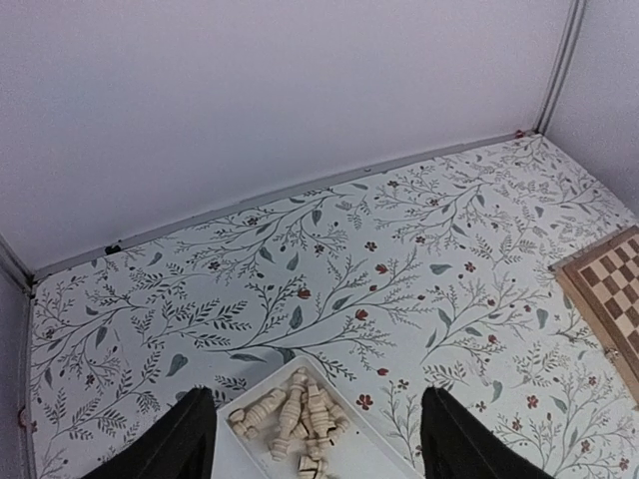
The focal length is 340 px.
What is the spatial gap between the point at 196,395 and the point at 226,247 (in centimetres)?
38.6

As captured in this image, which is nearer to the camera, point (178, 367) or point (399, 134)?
point (178, 367)

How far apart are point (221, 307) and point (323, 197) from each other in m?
0.237

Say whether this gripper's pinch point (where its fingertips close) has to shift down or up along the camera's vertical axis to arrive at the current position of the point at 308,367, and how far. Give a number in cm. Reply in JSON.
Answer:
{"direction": "down", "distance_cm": 8.9}

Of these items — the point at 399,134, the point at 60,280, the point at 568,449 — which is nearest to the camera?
the point at 568,449

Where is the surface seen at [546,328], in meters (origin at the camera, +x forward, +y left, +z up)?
(0.363, -0.300, -0.123)

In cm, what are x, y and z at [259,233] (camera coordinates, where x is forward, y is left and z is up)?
(47.9, 8.2, 0.2)

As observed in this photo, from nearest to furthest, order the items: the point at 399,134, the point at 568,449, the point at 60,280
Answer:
1. the point at 568,449
2. the point at 60,280
3. the point at 399,134

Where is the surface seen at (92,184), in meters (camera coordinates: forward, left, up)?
(0.401, 0.313, 0.070)

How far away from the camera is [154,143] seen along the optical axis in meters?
0.410

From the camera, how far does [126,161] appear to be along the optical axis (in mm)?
407

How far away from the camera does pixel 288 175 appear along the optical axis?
55.1 centimetres

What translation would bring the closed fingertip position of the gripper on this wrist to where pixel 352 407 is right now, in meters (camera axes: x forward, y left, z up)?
(0.209, -0.035, -0.117)

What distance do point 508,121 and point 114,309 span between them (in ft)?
2.844

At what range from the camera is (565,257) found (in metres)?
0.442

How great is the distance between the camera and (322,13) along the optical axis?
381 mm

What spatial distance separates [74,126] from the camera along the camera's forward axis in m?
0.338

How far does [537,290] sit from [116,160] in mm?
607

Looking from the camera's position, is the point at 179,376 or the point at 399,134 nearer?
the point at 179,376

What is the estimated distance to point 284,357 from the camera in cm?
35.3

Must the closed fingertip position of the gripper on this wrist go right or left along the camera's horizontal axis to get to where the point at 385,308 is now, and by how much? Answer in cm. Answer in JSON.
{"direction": "right", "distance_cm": 8.2}

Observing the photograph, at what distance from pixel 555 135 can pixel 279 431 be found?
35.75 inches

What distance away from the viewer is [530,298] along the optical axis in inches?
15.61

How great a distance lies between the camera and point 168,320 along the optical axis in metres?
0.381

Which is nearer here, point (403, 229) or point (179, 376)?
point (179, 376)

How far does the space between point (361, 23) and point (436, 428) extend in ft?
1.584

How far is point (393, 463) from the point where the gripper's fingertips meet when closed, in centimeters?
25.6
